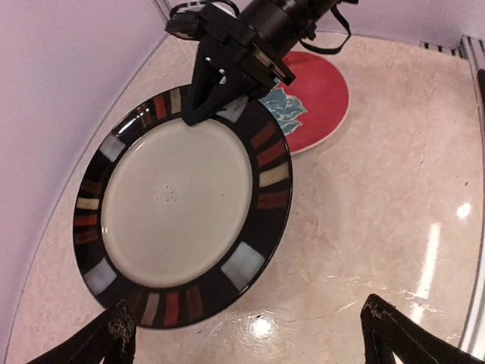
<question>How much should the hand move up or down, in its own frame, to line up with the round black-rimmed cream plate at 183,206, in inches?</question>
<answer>down 1.1</answer>
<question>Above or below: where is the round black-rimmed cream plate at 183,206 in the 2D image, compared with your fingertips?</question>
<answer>above</answer>
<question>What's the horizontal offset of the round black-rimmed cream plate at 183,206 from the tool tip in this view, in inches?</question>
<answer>left 2.0</answer>
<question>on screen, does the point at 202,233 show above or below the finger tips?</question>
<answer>above</answer>
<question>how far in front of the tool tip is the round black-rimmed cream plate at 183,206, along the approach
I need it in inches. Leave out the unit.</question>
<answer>5.1</answer>
